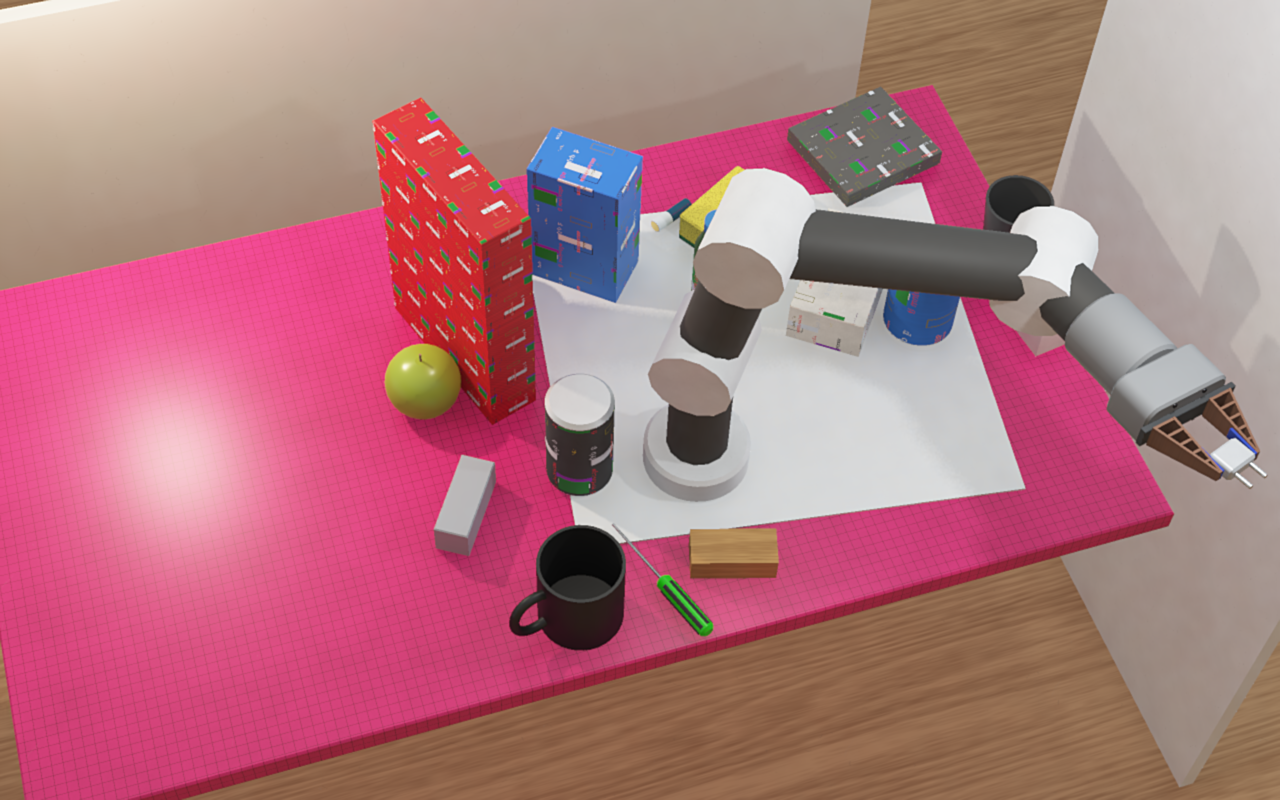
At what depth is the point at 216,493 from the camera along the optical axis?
6.299 feet

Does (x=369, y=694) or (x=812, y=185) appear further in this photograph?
(x=812, y=185)

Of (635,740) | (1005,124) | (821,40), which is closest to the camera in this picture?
(821,40)

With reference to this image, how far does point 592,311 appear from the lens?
2061mm

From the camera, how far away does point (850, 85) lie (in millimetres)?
2542

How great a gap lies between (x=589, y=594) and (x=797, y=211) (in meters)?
0.444

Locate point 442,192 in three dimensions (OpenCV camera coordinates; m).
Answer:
(-0.179, -0.188, 1.779)

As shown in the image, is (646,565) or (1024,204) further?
(1024,204)

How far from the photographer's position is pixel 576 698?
2.648 m

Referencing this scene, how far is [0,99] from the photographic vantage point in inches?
83.37

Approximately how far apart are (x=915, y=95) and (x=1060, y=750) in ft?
3.048

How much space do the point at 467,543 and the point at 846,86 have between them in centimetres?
96.8

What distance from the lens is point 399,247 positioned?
1.946 metres

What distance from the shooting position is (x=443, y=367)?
1937 millimetres

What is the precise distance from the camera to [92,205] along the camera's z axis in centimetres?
228.6

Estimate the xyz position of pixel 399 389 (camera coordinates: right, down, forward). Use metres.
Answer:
(-0.237, -0.010, 1.931)

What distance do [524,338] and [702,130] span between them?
2.335ft
